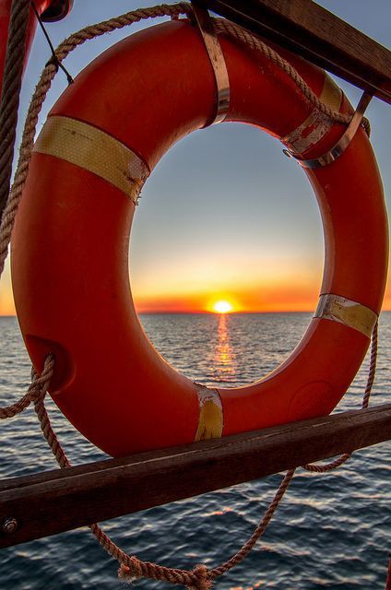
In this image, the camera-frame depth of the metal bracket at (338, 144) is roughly 40 inches.
